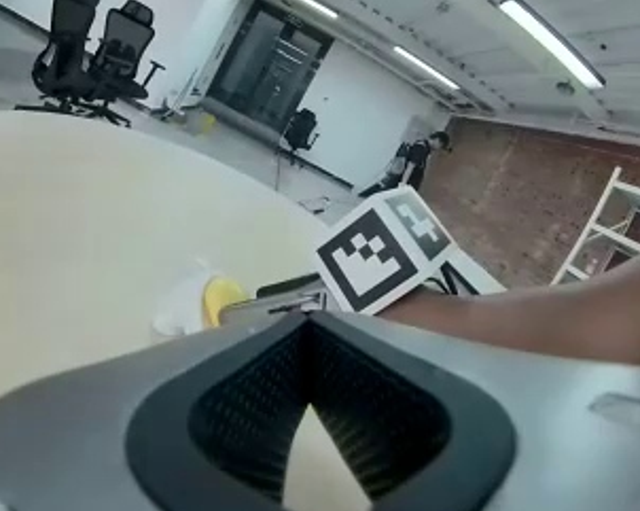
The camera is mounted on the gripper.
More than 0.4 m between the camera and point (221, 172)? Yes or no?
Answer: Yes.
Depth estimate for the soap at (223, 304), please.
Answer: 0.33 m.
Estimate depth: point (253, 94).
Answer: 4.26 m.
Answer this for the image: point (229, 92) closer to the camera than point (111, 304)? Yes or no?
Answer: No.
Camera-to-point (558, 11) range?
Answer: 1.89 m.
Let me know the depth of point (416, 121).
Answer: 4.68 m.
